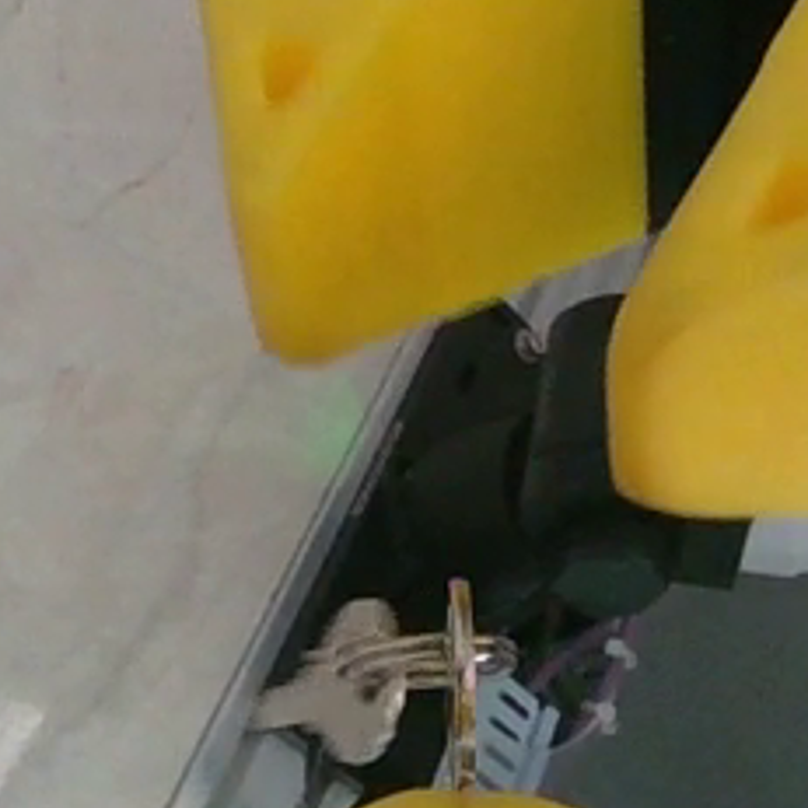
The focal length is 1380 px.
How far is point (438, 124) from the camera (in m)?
0.11
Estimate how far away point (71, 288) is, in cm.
43.1
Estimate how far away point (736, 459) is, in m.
0.08
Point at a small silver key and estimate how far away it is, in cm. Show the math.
Pixel: (348, 708)
Edges: (319, 735), (369, 600)
Size in the image = √((369 - 319)² + (735 - 600)²) = 144 px
True size ≈ 4.6 cm
Distance = focal length · true size / size in the image = 1380 · 4.6 / 144 = 44.1 cm
